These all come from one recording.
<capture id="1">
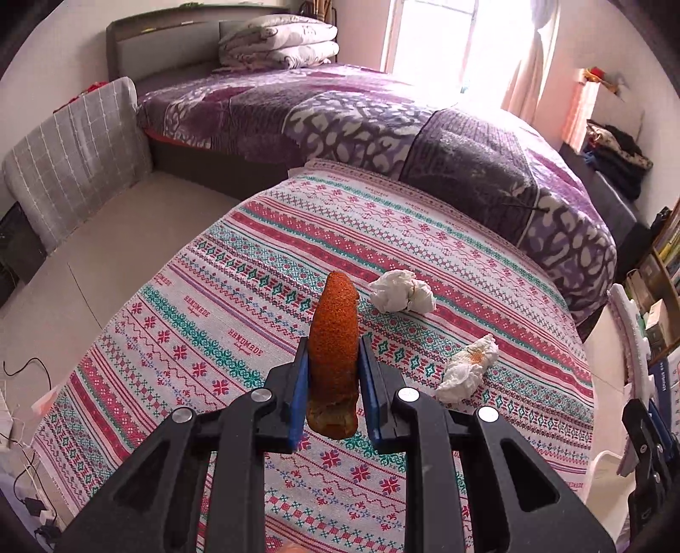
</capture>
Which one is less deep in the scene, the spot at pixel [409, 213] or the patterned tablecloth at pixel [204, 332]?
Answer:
the patterned tablecloth at pixel [204, 332]
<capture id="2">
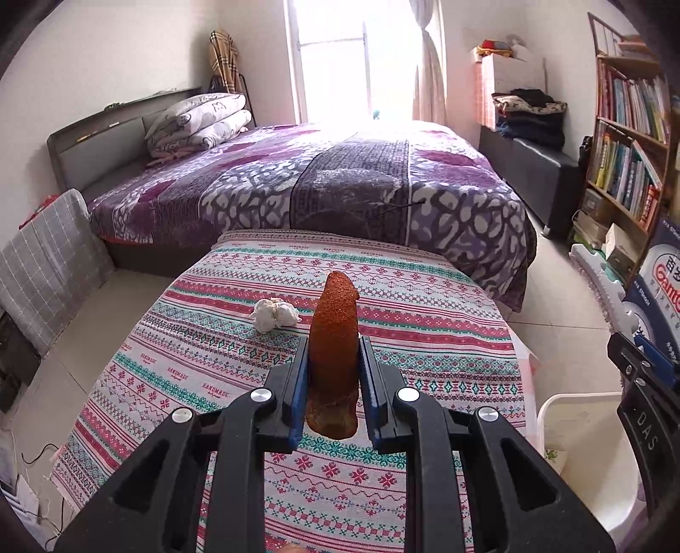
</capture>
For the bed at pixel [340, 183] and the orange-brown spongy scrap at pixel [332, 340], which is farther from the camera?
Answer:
the bed
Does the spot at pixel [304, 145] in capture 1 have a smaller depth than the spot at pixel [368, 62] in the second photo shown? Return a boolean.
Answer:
true
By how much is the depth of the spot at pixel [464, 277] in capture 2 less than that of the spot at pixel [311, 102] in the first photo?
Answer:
9.2 centimeters
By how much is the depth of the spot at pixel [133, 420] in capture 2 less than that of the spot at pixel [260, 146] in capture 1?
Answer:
32.4 centimeters
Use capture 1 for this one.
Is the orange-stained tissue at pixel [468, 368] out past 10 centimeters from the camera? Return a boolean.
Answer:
true
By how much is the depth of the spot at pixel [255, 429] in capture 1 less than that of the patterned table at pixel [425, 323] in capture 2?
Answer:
27.4 centimeters
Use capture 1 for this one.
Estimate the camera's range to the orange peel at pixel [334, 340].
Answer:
around 10.3 centimeters
